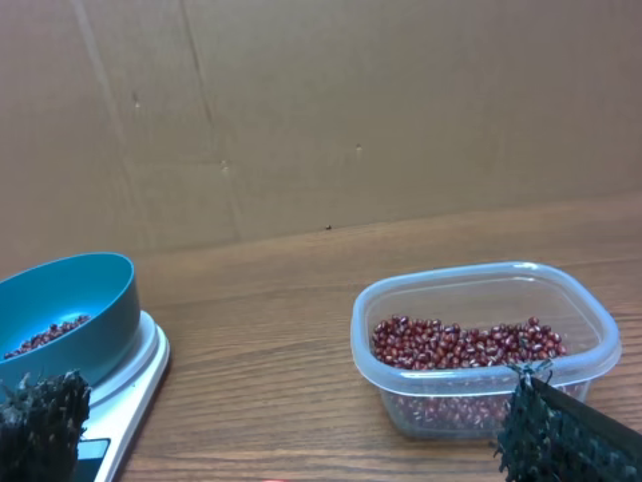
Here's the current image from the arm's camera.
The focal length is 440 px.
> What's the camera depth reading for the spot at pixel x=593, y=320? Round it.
About 28 cm
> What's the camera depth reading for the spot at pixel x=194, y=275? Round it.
About 58 cm
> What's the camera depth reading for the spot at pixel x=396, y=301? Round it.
About 35 cm
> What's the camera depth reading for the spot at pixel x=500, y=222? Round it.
About 57 cm
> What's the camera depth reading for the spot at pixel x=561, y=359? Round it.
About 25 cm
